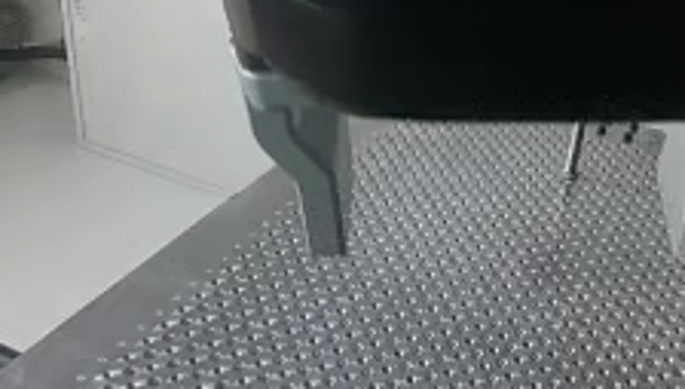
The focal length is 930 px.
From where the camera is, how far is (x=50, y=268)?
1.995m

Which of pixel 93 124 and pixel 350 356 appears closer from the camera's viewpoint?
pixel 350 356

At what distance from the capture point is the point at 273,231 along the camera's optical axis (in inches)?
31.64

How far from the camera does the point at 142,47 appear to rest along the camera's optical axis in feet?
6.973

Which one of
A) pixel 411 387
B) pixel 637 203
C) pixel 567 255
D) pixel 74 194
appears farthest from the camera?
pixel 74 194

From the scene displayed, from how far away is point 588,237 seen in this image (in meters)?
0.820

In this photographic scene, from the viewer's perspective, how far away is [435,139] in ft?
3.145

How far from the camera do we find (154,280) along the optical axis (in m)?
0.738

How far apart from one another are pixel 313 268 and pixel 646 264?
29.1 centimetres

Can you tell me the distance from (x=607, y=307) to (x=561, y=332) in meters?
0.055

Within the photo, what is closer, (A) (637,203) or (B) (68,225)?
(A) (637,203)

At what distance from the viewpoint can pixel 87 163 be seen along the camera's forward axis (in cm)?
234.7

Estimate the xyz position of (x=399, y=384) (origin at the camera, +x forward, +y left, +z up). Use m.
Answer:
(0.653, -0.040, -0.134)

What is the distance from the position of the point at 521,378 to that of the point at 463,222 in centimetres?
20.3

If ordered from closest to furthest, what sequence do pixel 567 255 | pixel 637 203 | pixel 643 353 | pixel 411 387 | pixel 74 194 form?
1. pixel 411 387
2. pixel 643 353
3. pixel 567 255
4. pixel 637 203
5. pixel 74 194

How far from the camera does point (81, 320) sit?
694mm

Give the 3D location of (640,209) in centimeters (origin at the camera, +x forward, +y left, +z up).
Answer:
(86.6, -28.5, -1.5)

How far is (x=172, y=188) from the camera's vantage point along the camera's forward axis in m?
2.267

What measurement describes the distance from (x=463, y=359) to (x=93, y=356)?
10.20 inches

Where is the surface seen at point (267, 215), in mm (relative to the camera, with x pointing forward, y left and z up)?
(824, 65, -19)

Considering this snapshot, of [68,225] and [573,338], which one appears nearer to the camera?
[573,338]

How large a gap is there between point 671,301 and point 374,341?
25.5 cm

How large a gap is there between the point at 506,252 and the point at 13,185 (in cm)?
171.6
